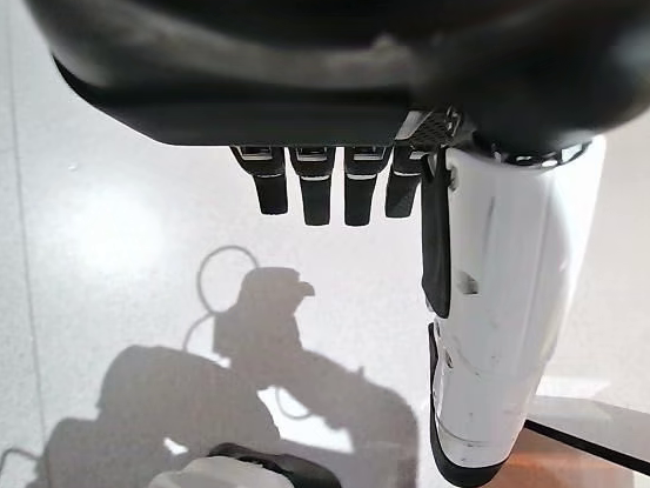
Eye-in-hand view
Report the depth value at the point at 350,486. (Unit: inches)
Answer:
21.0 inches
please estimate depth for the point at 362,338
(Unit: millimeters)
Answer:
616 millimeters
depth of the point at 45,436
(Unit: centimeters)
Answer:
47.7 centimeters
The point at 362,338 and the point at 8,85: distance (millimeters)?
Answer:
704 millimeters
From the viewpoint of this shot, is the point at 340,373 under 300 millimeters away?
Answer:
no
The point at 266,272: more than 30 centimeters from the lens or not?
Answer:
yes
